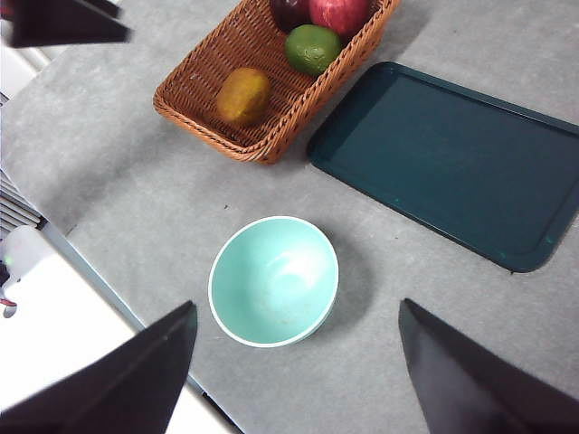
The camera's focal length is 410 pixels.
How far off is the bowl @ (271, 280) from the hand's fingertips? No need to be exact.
11 inches
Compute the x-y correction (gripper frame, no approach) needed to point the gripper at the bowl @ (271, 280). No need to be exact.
Left: 1 inch; down: 5 inches
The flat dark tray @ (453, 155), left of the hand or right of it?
Right
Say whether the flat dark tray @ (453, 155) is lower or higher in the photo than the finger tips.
Higher
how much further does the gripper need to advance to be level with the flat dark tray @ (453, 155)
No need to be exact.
12 inches
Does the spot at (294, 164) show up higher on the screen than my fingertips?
Yes
